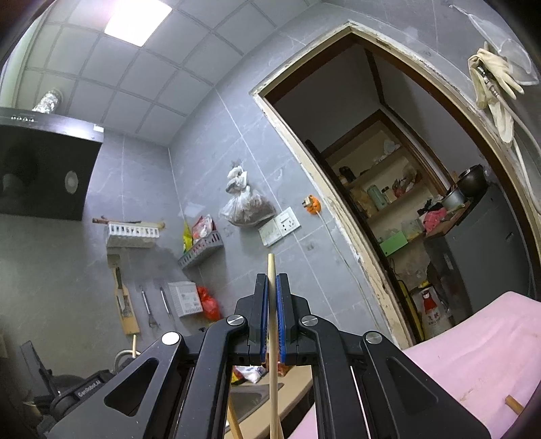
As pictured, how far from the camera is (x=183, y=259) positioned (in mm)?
975

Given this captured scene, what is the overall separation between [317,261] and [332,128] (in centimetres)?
170.9

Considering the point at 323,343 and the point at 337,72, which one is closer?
the point at 323,343

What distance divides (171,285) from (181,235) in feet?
1.136

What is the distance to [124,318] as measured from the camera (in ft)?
2.016

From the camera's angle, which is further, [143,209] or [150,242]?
[143,209]

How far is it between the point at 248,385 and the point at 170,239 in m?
0.816

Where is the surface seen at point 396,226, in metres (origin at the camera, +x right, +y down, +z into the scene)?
(1.196, 0.007, 1.677)

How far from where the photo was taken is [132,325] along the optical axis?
0.623 metres

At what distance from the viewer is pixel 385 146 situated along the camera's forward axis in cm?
169.9

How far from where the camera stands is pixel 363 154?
1903mm

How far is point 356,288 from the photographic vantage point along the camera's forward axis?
637 mm

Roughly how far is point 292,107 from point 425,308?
2004mm

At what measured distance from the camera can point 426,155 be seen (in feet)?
4.498

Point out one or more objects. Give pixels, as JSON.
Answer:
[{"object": "pink mat", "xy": [473, 365]}]

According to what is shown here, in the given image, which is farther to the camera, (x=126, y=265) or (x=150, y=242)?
(x=150, y=242)

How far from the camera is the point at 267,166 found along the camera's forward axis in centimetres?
87.5

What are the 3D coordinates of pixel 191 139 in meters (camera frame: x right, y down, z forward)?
(-0.507, -0.572, 1.234)
